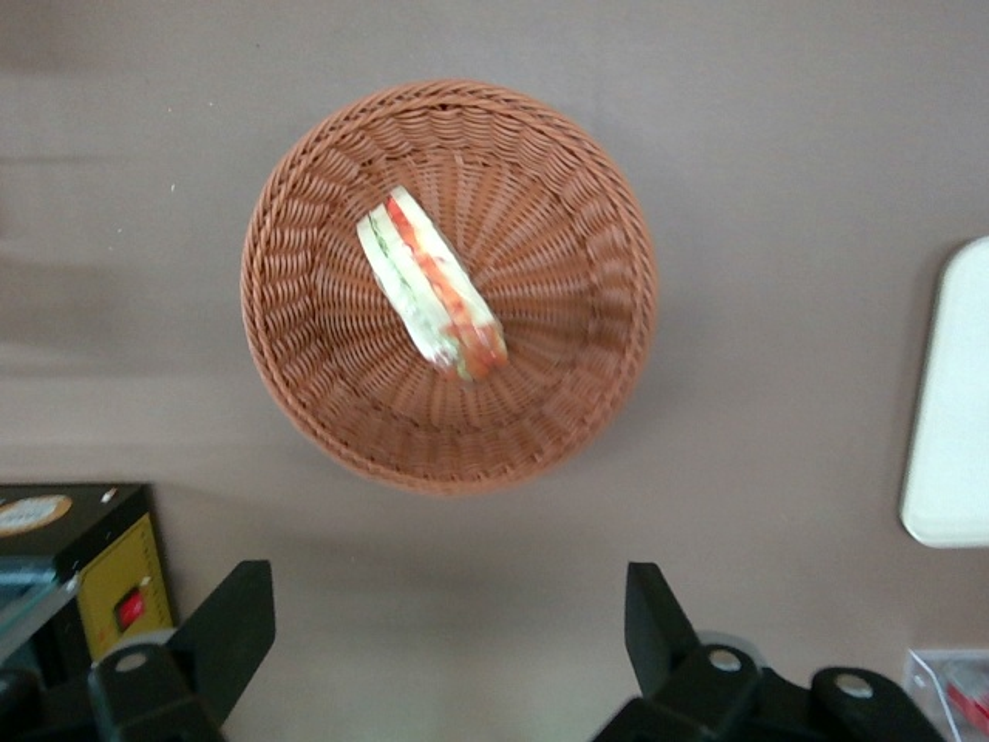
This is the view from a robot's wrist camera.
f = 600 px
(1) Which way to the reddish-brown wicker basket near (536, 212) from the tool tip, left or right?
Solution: The reddish-brown wicker basket near (536, 212)? right.
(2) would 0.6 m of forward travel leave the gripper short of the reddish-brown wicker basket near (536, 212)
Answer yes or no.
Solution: no
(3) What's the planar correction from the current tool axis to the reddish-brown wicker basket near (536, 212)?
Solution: It's 0.043 m to the right and 0.128 m up in the gripper's frame.
